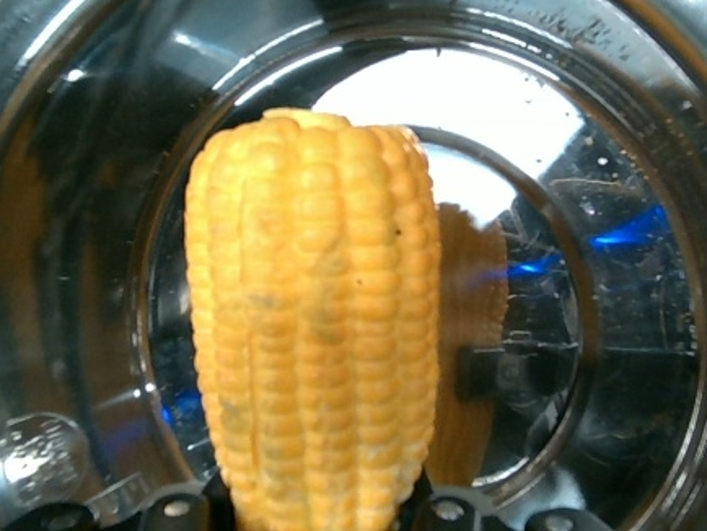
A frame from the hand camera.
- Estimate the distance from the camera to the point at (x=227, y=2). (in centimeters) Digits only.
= 17.5
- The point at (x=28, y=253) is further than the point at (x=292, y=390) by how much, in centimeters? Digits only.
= 8.6
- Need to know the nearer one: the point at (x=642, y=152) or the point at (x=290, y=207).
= point at (x=290, y=207)
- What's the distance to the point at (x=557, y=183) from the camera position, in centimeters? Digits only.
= 18.9
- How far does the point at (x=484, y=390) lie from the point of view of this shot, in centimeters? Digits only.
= 21.3
